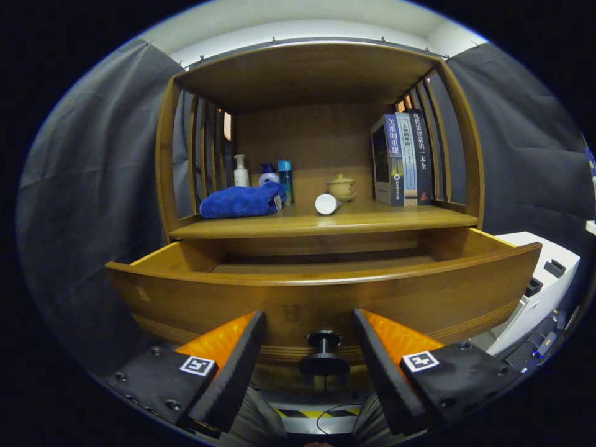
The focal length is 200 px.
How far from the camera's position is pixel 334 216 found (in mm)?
339

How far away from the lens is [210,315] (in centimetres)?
15.3

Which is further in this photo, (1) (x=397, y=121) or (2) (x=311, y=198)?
(2) (x=311, y=198)

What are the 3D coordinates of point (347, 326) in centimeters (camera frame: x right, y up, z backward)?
(3.9, -9.4, -14.0)

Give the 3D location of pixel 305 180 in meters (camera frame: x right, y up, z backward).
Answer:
(0.021, 0.155, -0.626)

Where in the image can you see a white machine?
(540,285)

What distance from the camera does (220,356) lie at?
78 mm

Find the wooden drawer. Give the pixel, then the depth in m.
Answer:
(316, 292), 0.137 m

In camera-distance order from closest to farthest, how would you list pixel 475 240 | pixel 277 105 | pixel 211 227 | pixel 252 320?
pixel 252 320 → pixel 475 240 → pixel 211 227 → pixel 277 105

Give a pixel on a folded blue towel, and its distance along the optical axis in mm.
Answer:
(241, 202), 407 mm

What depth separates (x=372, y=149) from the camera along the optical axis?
547mm

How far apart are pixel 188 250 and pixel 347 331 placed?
298 mm

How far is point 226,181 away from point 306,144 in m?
0.28

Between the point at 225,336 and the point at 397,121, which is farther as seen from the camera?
the point at 397,121

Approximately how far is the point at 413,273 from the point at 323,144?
1.863 ft

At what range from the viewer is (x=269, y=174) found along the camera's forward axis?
57.5cm

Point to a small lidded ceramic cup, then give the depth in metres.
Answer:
(341, 186), 0.539 metres

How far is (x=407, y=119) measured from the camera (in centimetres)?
36.6

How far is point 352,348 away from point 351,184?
1.581ft

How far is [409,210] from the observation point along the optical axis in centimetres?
36.5

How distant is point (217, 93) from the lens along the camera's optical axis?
0.43 m

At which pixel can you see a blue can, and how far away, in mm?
(285, 180), 575 mm

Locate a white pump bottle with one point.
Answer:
(241,171)
